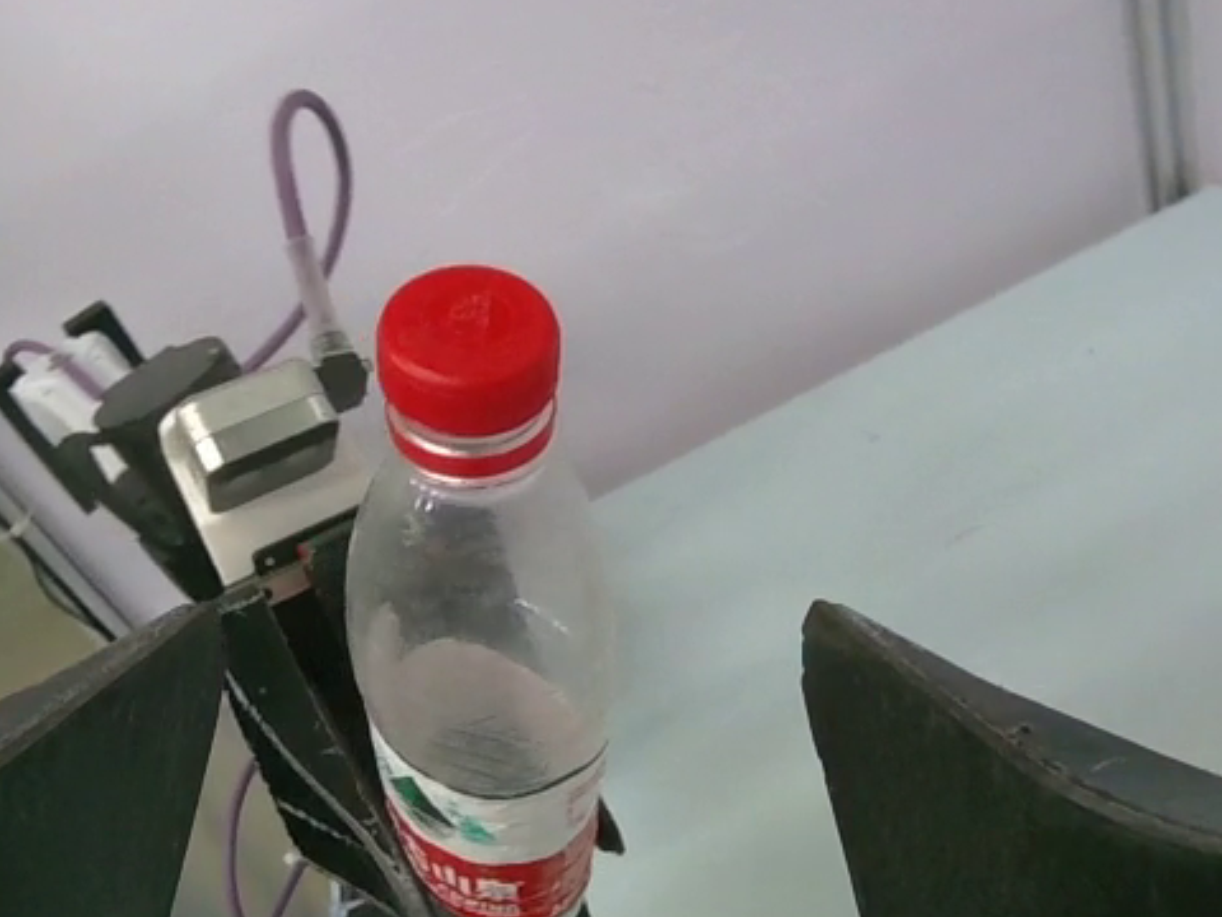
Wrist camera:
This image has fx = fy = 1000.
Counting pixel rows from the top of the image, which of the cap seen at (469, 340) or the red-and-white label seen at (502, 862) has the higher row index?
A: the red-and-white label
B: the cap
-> A
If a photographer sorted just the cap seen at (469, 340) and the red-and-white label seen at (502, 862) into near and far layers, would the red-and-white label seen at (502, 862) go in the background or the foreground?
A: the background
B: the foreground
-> A
